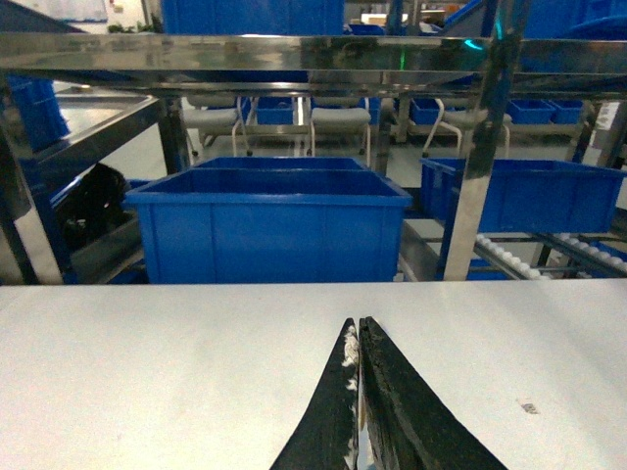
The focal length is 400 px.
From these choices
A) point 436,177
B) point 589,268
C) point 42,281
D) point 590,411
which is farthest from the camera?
point 436,177

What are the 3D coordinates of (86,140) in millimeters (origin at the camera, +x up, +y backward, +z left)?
(205, -797, 481)

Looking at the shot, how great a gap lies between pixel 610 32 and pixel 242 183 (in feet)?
2.44

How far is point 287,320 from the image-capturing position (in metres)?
0.55

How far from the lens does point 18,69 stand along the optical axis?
1.576 ft

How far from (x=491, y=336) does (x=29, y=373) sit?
0.57 m

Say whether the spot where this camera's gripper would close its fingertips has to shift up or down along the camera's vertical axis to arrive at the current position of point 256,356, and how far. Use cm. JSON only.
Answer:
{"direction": "down", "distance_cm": 12.0}

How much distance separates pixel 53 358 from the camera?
476 mm

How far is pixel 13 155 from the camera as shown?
53.1 cm

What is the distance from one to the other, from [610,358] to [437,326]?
0.21m

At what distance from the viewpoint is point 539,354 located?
496mm

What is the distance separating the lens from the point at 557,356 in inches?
19.39

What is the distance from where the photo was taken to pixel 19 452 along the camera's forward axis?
1.218ft

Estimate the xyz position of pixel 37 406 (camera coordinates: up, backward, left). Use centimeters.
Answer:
(-17.7, -41.6, 30.4)

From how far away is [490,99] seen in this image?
497 millimetres

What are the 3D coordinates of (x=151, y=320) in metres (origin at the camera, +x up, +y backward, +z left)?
(-0.109, -0.541, 0.237)

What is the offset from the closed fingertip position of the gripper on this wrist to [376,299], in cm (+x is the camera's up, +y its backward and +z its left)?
(-6.3, -49.0, -7.0)

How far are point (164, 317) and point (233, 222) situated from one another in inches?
7.40

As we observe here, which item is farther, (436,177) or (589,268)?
(436,177)

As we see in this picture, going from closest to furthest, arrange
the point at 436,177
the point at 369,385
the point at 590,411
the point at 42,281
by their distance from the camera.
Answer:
the point at 369,385 → the point at 590,411 → the point at 42,281 → the point at 436,177

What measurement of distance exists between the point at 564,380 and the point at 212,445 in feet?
1.31

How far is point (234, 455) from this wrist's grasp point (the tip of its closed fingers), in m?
0.34

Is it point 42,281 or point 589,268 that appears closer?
point 42,281

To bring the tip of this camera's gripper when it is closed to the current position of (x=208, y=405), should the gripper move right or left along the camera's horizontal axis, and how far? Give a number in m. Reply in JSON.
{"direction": "left", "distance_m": 0.133}

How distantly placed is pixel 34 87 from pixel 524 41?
0.83m

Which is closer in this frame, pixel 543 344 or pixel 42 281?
pixel 543 344

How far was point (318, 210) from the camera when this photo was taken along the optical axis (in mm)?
649
